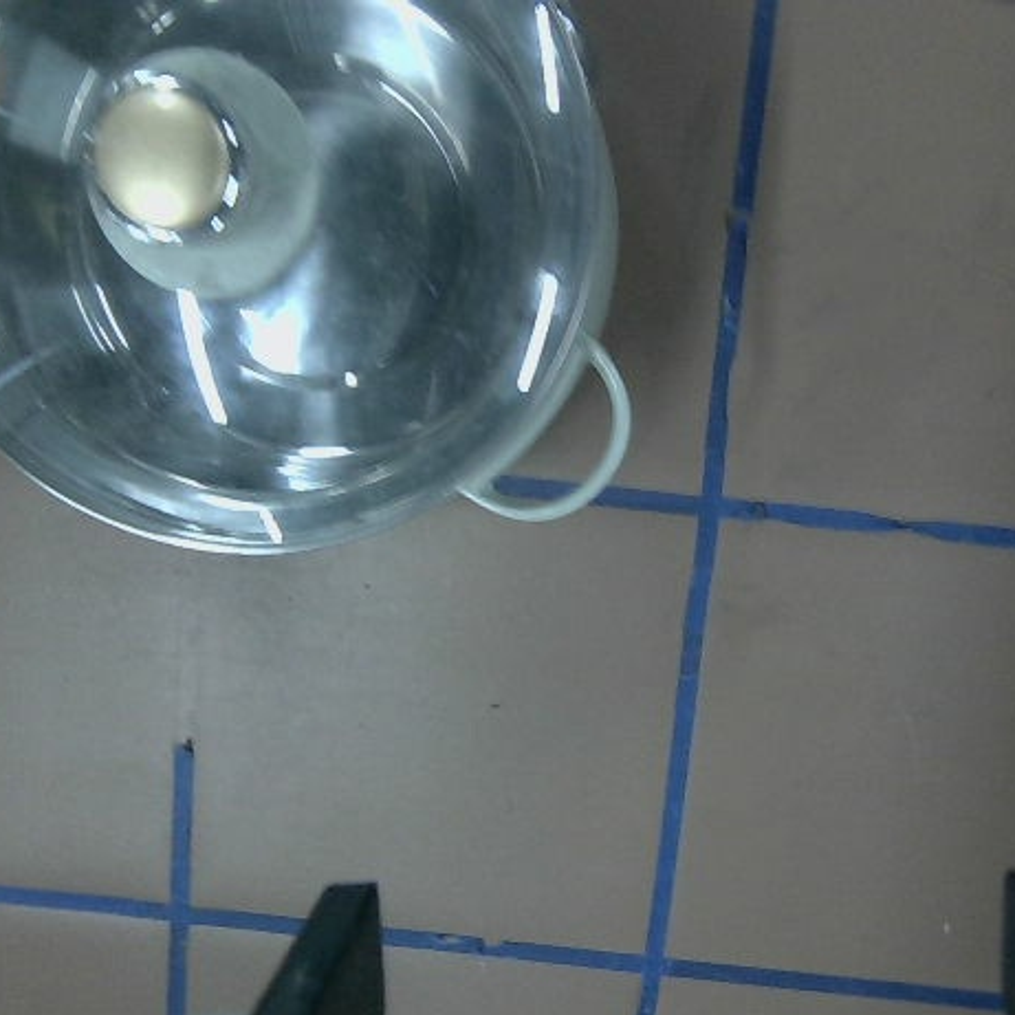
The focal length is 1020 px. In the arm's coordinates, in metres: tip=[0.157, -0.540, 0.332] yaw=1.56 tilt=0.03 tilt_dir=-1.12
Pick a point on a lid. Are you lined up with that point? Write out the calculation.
Lid: pixel (256, 265)
Spot straight below the gripper: (656, 576)
Offset right in the picture: about -0.119 m
Offset up in the picture: about 0.123 m
Picture right, in the arm's axes = (cos(yaw), sin(yaw)) = (cos(1.56), sin(1.56)) = (0.011, 1.000)
Picture up, in the arm's axes = (-sin(yaw), cos(yaw)) = (-1.000, 0.011)
Move = offset right * picture right + offset up * picture up = -0.119 * (0.011, 1.000) + 0.123 * (-1.000, 0.011) = (-0.124, -0.118) m
Target = tip + move = (0.157, -0.540) + (-0.124, -0.118) = (0.033, -0.658) m
Distance to move = sqrt((-0.124)^2 + (-0.118)^2) = 0.171 m
Lined up (within 0.02 m)? 0.171 >= 0.02, so no
